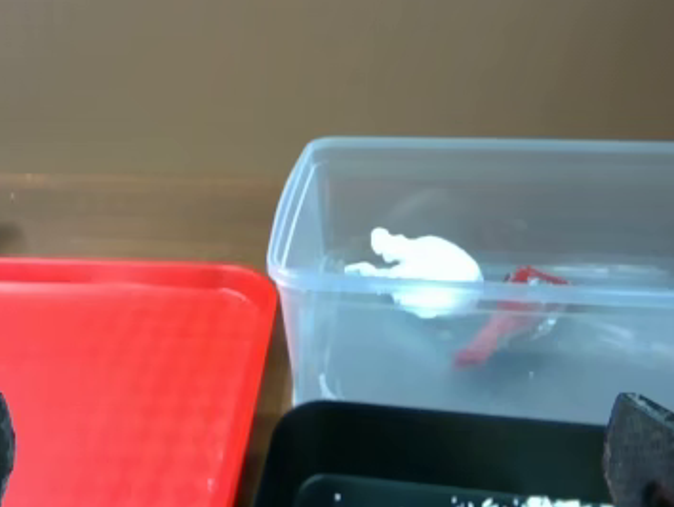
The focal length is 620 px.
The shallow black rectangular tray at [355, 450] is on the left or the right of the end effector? Right.
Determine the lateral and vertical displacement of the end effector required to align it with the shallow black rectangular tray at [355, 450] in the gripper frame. 22 mm to the right; 166 mm down.
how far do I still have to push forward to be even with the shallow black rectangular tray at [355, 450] Approximately 149 mm.
